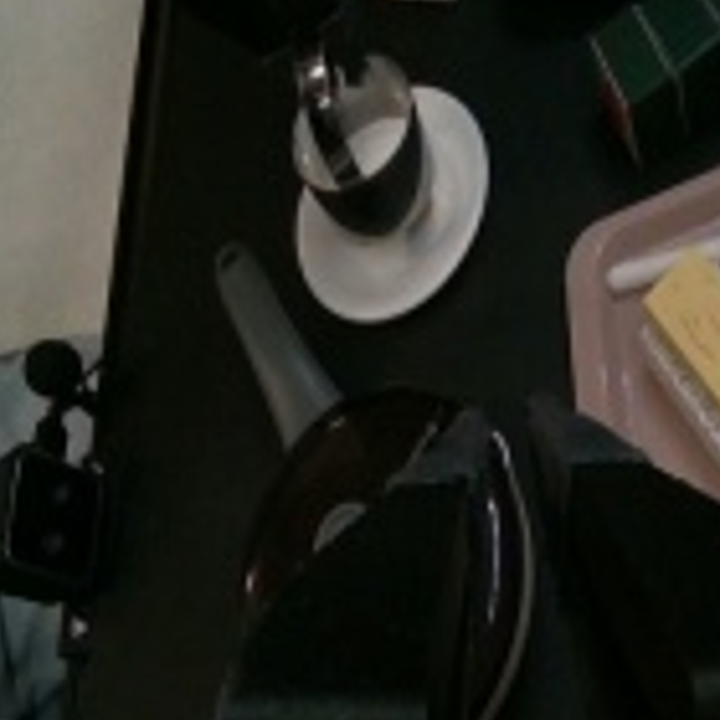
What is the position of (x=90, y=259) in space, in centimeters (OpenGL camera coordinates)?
(-40.1, 11.4, -127.8)

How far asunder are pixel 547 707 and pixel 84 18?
145.1cm

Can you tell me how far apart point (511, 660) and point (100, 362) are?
9.83 inches

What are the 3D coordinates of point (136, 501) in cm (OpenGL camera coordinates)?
(-10.1, -4.9, -39.0)

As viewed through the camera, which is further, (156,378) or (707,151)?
(156,378)

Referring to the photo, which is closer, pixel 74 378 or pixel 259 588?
pixel 259 588

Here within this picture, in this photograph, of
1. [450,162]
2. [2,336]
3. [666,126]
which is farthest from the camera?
[2,336]

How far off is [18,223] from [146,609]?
3.733ft

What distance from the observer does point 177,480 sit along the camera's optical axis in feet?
1.26

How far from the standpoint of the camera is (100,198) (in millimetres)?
1314

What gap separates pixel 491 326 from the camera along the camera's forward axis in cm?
33.6

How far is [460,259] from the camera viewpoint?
0.35m

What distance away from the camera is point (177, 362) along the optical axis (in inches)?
16.02

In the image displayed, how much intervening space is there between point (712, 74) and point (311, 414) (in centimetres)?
19.1

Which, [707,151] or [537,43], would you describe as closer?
[707,151]

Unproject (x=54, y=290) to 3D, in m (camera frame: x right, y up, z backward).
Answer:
(-0.456, 0.079, -1.288)

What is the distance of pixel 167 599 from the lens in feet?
1.19

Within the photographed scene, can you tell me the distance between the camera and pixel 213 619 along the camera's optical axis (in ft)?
1.15

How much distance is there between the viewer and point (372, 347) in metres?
0.36

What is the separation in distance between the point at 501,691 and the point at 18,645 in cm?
44.3

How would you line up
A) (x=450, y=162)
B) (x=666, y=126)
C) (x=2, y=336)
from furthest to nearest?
(x=2, y=336) → (x=450, y=162) → (x=666, y=126)

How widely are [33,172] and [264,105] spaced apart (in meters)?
1.09

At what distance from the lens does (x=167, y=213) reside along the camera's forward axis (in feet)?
1.47
